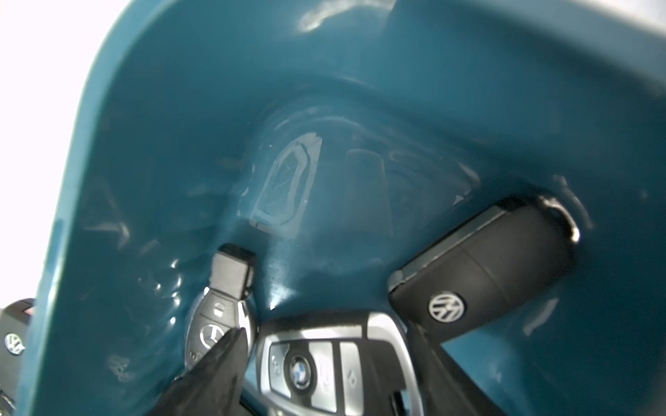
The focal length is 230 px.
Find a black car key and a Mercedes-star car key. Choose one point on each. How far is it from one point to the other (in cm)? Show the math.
Black car key: pixel (496, 263), depth ≈ 8.5 cm
Mercedes-star car key: pixel (220, 309), depth ≈ 11.0 cm
Gap across the image ≈ 11.4 cm
Depth gap = 11.0 - 8.5 = 2.5 cm
Total distance = √(gap across the image² + depth gap²) = √(11.4² + 2.5²) = 11.7 cm
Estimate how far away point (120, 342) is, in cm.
9.0
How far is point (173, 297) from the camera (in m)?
0.108
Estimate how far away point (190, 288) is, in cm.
11.5
